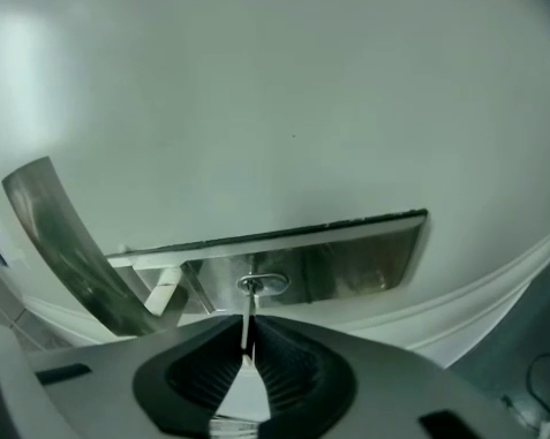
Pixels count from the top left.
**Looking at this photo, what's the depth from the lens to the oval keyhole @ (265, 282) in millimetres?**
129 mm.

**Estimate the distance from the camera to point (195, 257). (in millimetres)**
116 mm.

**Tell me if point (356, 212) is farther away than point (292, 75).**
Yes.

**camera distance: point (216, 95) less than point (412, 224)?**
Yes.

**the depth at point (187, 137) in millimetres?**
89 mm.

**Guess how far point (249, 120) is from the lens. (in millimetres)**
88 mm.

